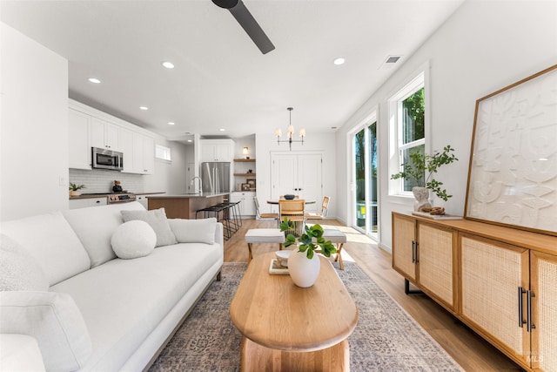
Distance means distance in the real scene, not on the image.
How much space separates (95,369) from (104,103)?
499 cm

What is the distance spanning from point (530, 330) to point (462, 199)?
1.20 metres

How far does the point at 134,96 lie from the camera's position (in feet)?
13.0

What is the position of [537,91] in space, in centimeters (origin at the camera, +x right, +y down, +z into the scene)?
(159, -58, 137)

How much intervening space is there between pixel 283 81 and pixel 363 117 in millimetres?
1971

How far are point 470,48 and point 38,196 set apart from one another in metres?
4.66

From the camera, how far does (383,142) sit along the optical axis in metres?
3.58

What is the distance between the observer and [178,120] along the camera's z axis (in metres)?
5.46

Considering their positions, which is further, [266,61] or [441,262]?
[266,61]

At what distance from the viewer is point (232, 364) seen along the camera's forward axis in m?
1.30

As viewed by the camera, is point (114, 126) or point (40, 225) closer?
point (40, 225)

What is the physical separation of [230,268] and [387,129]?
3.07 meters

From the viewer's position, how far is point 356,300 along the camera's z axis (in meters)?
2.03

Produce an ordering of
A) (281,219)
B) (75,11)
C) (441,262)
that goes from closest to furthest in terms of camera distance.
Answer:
(441,262) → (75,11) → (281,219)

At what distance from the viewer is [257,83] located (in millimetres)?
3439

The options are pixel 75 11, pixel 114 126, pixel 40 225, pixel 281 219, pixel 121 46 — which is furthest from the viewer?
pixel 114 126

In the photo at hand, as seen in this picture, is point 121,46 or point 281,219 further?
point 281,219

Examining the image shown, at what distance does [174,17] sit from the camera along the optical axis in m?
2.09

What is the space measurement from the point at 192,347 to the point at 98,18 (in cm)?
295

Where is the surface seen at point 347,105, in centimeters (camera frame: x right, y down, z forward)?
(141, -164, 454)

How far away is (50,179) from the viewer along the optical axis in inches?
106

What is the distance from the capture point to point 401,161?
131 inches

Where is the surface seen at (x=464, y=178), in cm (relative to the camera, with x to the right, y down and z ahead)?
(166, -7, 199)
